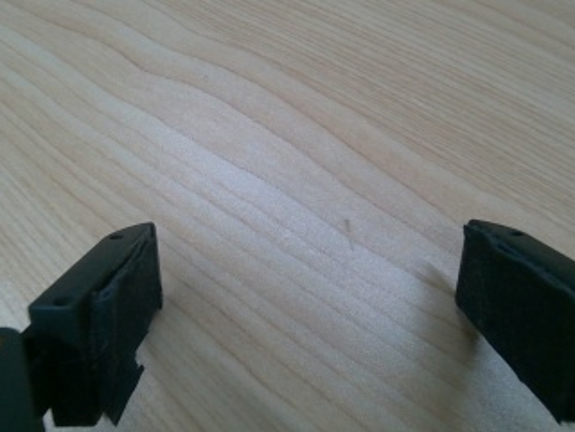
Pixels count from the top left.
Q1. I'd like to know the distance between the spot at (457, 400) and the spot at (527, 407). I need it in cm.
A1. 1.6 centimetres

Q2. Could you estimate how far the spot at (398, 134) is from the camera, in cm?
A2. 13.1 centimetres

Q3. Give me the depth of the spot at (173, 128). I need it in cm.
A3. 12.9 centimetres

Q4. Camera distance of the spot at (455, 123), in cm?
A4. 13.4 centimetres

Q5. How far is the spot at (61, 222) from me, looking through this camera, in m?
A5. 0.111 metres

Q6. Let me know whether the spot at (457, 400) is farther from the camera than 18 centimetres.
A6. no

